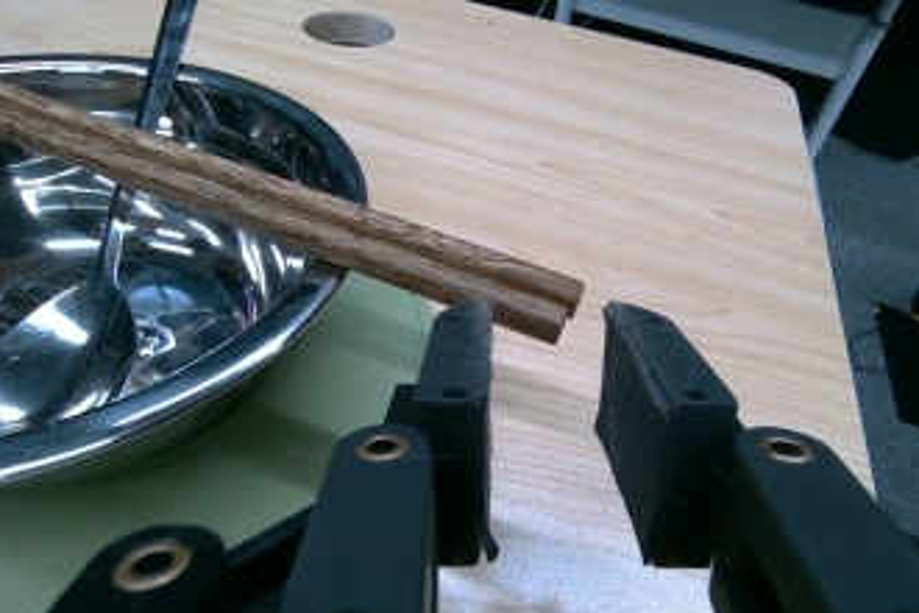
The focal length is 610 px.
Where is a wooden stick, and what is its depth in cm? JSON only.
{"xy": [452, 271], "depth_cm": 10.2}
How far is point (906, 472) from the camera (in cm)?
96.8
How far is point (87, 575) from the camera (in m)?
0.055
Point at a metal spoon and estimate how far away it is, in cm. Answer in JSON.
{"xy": [48, 371], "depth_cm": 13.5}
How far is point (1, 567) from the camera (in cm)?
11.8
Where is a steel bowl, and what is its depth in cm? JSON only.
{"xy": [226, 291], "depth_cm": 16.5}
